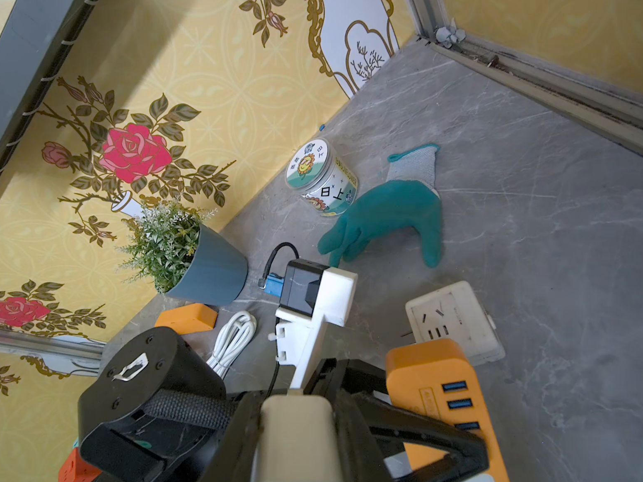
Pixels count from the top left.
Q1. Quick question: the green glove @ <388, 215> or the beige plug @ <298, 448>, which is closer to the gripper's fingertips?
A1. beige plug

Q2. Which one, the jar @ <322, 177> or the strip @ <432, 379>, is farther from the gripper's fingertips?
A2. jar

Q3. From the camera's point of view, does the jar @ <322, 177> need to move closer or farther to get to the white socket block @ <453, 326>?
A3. closer

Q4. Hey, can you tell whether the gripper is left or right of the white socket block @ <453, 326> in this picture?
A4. left

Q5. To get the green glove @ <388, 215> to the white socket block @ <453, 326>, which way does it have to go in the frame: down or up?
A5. down

